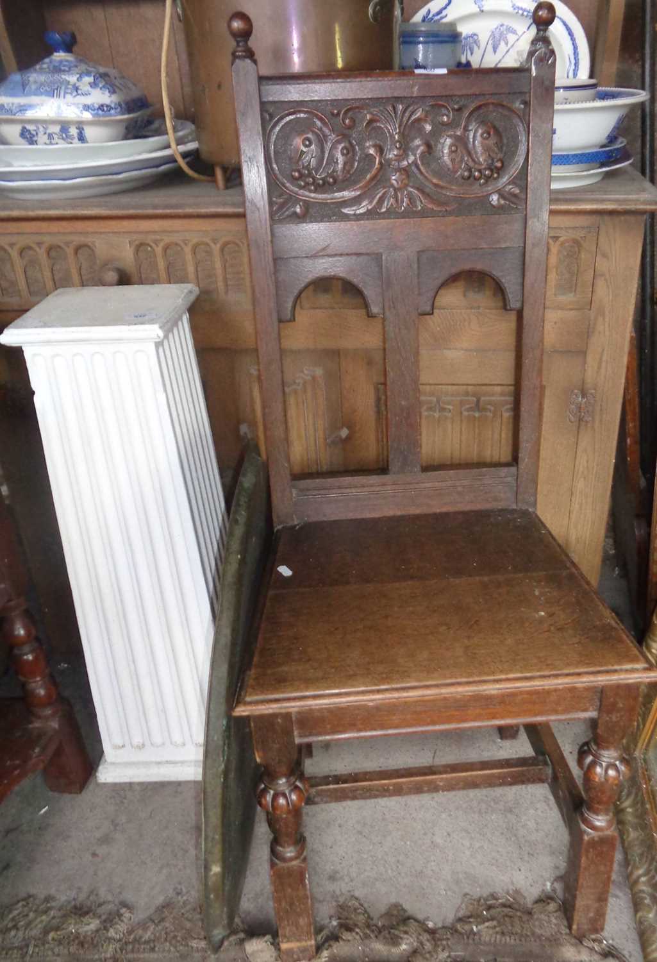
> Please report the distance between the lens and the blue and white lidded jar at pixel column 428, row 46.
1.77 metres
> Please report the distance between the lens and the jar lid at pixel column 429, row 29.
1.76 metres
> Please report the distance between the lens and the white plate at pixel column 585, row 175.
1.80 metres
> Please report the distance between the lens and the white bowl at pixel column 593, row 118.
1.74 metres
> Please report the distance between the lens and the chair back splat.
1.71 metres
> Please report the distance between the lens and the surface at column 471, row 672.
1.49 metres
